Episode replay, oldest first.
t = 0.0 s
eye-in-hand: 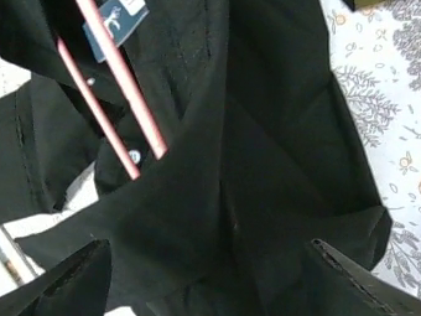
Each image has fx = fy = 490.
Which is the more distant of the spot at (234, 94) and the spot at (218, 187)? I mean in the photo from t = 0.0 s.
The spot at (234, 94).
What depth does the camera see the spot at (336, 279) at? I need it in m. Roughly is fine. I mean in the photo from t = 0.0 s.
0.11 metres.
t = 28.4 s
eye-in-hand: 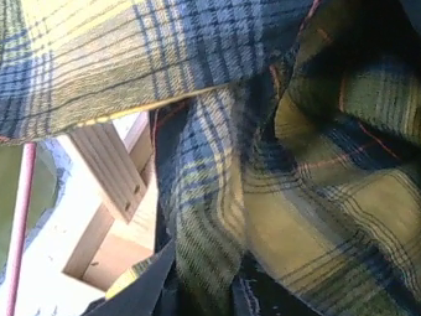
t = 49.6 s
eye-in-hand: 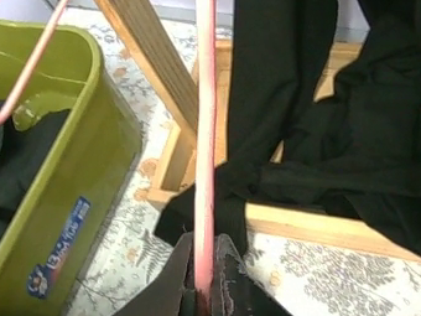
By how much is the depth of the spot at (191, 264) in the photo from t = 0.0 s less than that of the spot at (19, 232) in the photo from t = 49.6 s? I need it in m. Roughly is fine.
0.30 metres.
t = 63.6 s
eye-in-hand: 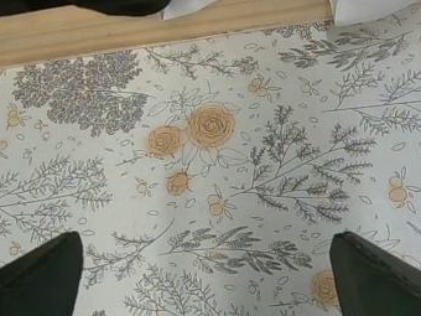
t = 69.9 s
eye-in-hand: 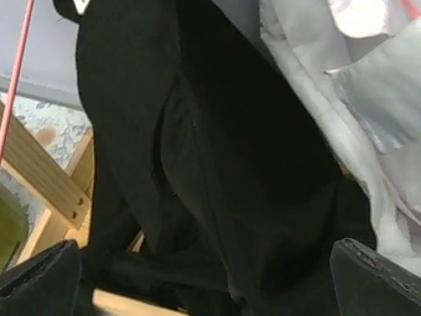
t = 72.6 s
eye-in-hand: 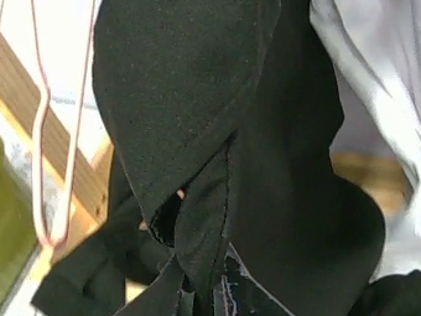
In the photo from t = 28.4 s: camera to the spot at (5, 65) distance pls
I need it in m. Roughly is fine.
0.11 metres.
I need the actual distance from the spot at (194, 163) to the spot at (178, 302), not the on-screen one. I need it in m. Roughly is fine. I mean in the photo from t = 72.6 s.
0.03 metres.
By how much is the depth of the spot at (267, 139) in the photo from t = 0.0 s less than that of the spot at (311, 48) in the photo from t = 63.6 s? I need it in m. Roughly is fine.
0.07 metres.
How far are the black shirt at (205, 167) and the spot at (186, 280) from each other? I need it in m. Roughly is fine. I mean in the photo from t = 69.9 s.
0.36 metres.
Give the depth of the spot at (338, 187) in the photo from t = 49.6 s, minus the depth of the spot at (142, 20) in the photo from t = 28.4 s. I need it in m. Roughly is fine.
0.39 metres.
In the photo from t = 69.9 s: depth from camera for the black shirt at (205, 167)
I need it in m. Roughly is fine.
0.19 metres.
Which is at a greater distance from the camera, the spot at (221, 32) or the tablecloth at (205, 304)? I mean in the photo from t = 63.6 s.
The spot at (221, 32).
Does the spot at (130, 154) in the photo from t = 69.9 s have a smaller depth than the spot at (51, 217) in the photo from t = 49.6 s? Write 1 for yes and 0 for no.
1
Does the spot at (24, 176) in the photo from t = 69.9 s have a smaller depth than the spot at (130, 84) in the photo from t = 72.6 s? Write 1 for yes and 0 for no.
0
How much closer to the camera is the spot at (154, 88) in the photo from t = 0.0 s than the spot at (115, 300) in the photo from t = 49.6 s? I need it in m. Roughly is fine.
0.41 metres.
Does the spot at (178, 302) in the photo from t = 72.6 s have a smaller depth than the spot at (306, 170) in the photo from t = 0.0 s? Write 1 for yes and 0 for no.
1
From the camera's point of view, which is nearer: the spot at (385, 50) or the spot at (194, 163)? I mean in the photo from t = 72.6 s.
The spot at (194, 163).
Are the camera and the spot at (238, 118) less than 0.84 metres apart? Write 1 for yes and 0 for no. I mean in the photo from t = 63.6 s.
1
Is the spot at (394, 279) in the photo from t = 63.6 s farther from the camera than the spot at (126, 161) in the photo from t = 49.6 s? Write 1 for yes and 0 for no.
0
